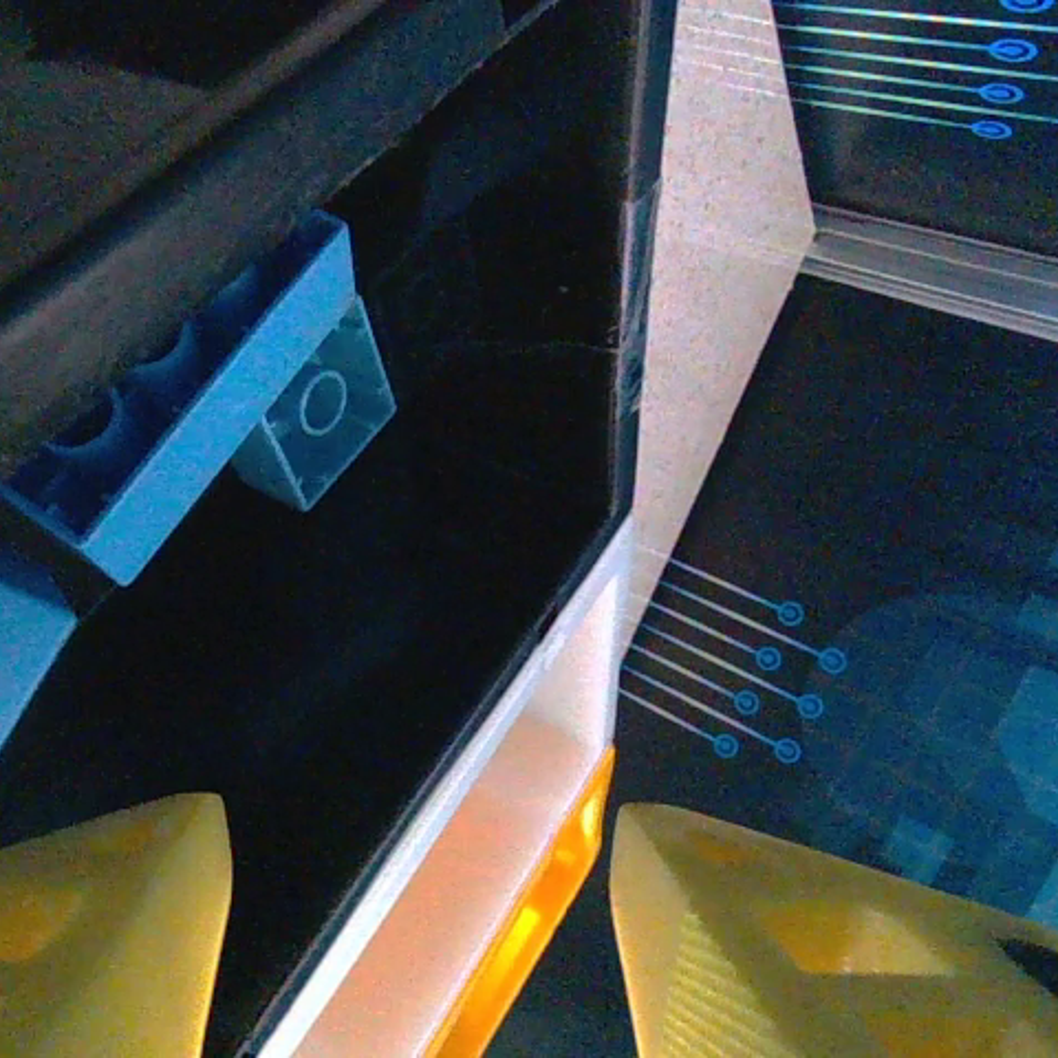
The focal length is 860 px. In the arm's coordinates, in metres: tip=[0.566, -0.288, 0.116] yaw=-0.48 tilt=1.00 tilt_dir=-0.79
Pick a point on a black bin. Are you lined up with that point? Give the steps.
Black bin: at (430, 508)
Going straight down, the gripper lands at: (59, 611)
Error right in the image ≈ 0.072 m
Error up in the image ≈ -0.025 m, ignoring height (the point only appears above the landing spot because of the viewpoint)
Image right, in the arm's axes = (cos(yaw), sin(yaw)) = (cos(-0.48), sin(-0.48)) = (0.887, -0.462)
Image up, in the arm's axes = (-sin(yaw), cos(yaw)) = (0.462, 0.887)
Move = error right · image right + error up · image up = 0.072 · (0.887, -0.462) + (-0.025) · (0.462, 0.887) = (0.052, -0.055) m
Target = tip + move = (0.566, -0.288) + (0.052, -0.055) = (0.618, -0.343) m
Distance to move = √(0.052² + (-0.055)²) = 0.076 m
Lined up (within 0.02 m)? 0.076 ≥ 0.02, so no
